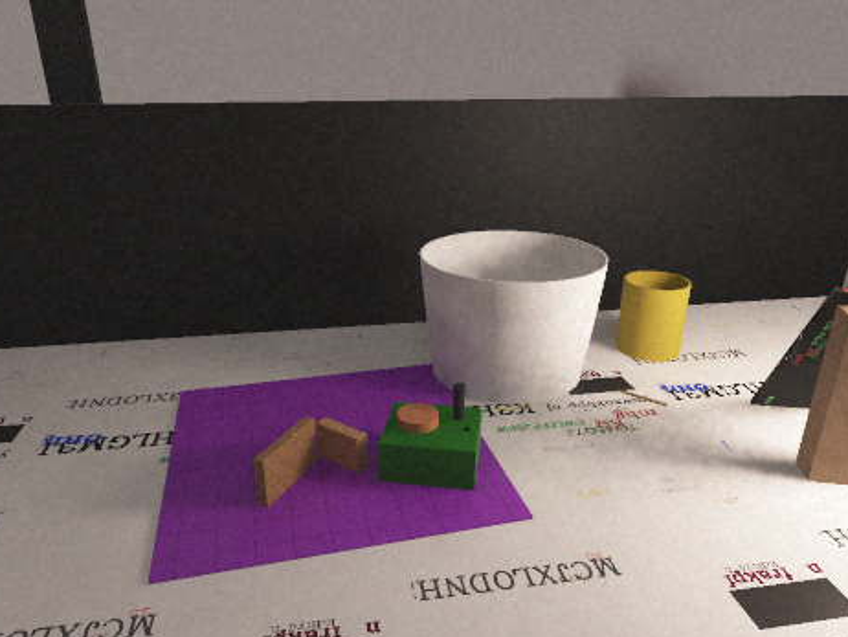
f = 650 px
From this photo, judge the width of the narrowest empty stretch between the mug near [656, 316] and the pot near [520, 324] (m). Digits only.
0.068

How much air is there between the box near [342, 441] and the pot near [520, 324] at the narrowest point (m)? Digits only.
0.177

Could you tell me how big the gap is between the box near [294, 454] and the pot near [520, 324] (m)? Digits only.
0.200

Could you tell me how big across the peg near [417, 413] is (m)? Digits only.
0.041

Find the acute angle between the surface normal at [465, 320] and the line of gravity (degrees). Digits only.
83

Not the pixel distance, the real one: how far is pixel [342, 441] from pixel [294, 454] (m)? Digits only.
0.048

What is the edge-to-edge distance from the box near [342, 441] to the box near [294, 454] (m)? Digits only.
0.006

